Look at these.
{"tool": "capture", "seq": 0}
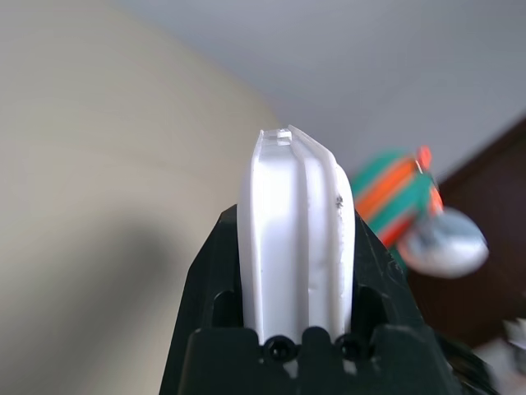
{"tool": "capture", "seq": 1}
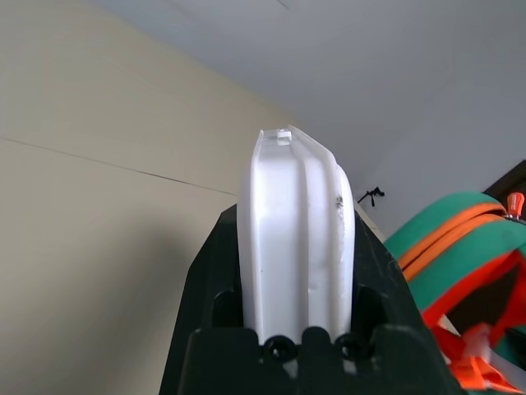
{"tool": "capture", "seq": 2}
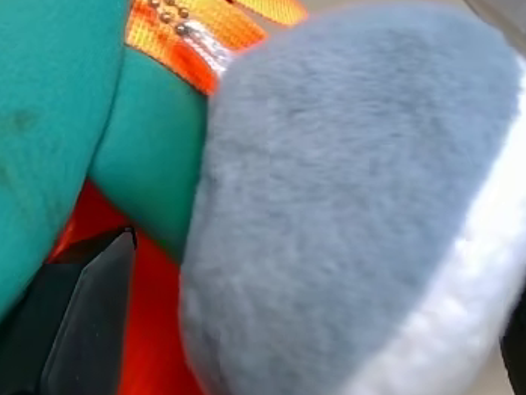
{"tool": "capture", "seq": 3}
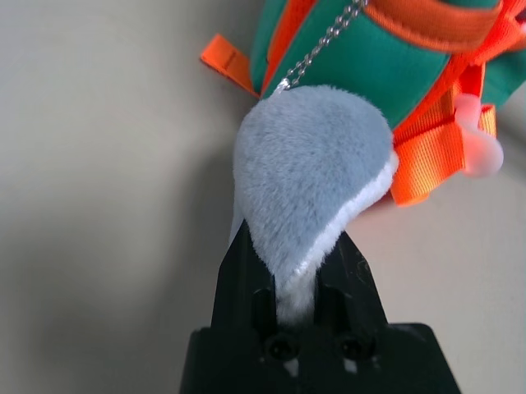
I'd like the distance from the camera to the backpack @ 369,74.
0.118 m
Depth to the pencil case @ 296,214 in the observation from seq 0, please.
0.077 m
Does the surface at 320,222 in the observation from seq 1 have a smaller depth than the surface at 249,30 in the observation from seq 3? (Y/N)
Y
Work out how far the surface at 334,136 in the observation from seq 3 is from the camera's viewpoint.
0.097 m
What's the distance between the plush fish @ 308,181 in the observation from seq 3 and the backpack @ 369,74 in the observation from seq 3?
0.056 m
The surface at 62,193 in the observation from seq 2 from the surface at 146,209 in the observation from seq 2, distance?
0.020 m
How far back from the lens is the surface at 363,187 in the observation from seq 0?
0.344 m
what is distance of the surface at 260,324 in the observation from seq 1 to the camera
0.074 m
